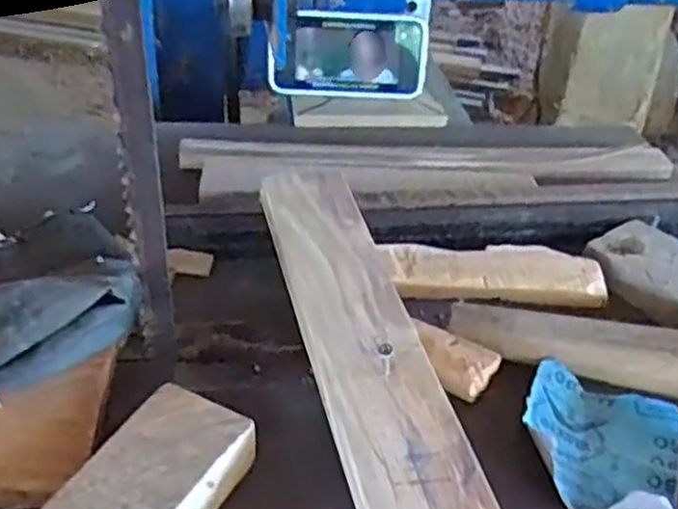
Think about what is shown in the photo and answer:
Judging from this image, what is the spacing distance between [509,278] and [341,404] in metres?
0.187

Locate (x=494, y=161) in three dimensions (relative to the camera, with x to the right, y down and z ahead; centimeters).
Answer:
(13.7, -8.2, 66.5)

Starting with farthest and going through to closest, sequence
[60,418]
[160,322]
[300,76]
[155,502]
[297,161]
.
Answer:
[300,76] → [297,161] → [160,322] → [60,418] → [155,502]

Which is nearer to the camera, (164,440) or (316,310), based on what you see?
(164,440)

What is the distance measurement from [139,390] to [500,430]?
20.5cm

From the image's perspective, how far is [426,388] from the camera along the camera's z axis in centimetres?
39.3

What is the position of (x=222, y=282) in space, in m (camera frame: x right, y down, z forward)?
(-0.079, 0.019, 0.512)

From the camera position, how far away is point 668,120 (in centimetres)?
142.4

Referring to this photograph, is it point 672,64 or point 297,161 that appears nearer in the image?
point 297,161

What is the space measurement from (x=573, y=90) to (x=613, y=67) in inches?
2.80

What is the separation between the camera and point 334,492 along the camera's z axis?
368mm

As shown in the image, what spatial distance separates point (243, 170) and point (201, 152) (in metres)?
0.041

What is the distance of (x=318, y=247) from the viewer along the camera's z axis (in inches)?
18.86

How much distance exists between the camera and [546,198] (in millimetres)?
591

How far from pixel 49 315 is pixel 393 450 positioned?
187 mm

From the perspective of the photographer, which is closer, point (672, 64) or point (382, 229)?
point (382, 229)

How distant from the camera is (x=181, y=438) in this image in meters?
0.365

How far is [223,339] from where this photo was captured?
1.551ft

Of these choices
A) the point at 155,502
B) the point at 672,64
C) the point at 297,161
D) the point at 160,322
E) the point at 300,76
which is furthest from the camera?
the point at 672,64

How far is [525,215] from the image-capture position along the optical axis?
22.31 inches

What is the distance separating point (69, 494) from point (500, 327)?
0.258 meters

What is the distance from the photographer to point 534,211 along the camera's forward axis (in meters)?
0.571

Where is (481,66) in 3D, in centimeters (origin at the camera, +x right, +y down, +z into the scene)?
(50.1, -65.9, 264.7)
